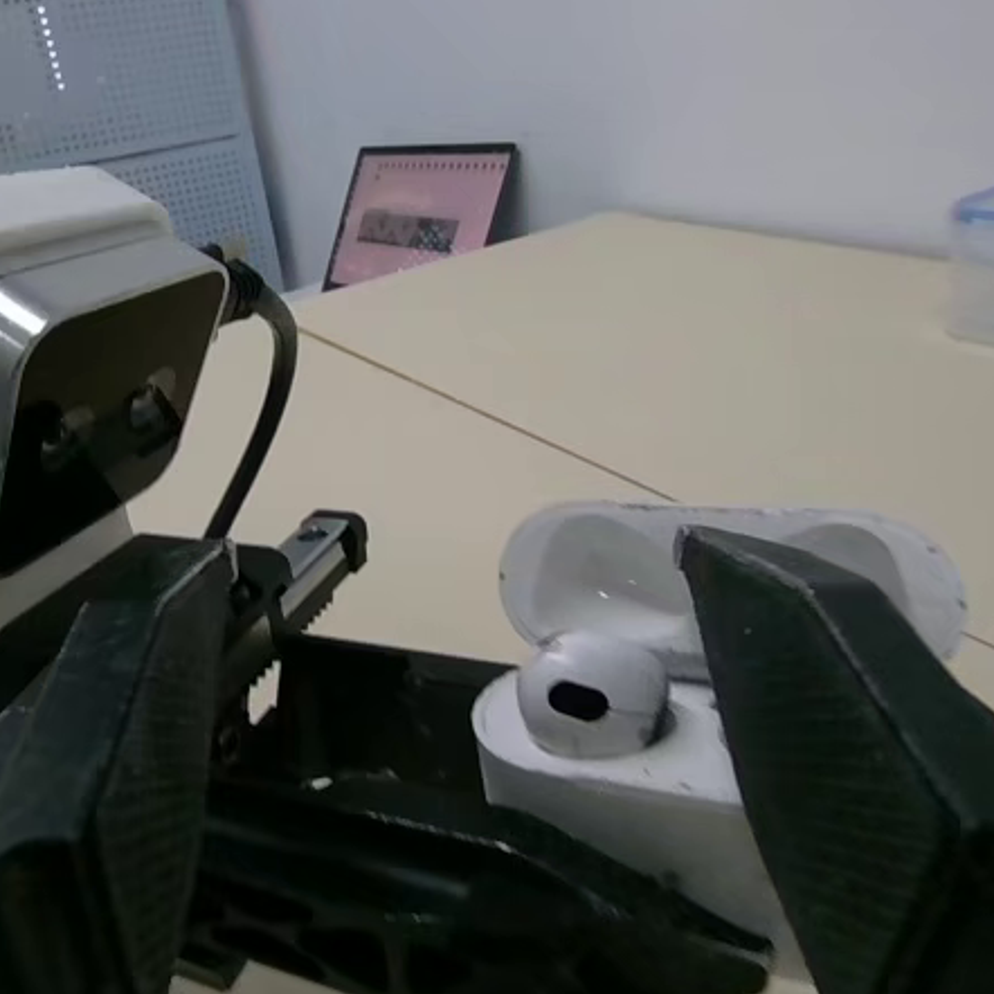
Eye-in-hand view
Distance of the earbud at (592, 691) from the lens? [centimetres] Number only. 10
